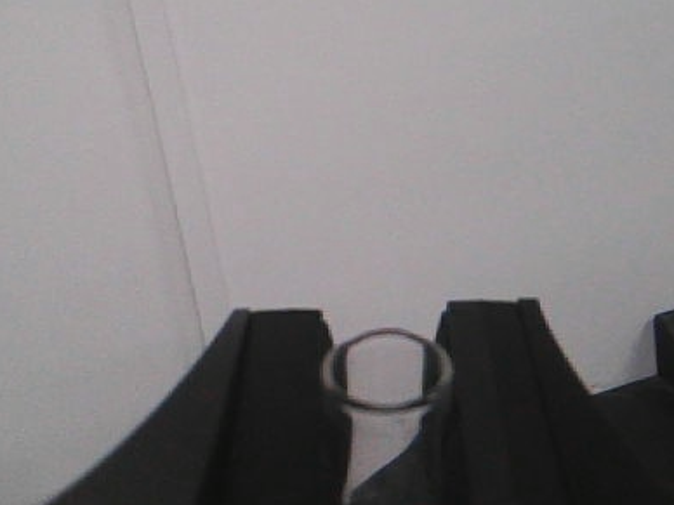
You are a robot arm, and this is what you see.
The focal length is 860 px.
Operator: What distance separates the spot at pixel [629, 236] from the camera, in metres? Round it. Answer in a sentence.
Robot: The estimated depth of the spot at pixel [629, 236] from the camera is 0.85m.
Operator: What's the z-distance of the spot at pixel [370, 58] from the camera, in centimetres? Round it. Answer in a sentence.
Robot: From where the picture was taken, the spot at pixel [370, 58] is about 72cm away.
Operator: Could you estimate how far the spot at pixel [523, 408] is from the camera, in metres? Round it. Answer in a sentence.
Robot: In camera coordinates, the spot at pixel [523, 408] has a depth of 0.10m.
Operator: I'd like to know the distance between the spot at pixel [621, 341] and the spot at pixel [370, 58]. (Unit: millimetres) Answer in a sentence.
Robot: Going straight from the spot at pixel [621, 341] to the spot at pixel [370, 58] covers 406mm.
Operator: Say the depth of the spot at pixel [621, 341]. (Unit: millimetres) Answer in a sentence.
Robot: The estimated depth of the spot at pixel [621, 341] from the camera is 889mm.
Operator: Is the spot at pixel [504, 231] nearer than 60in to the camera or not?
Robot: Yes
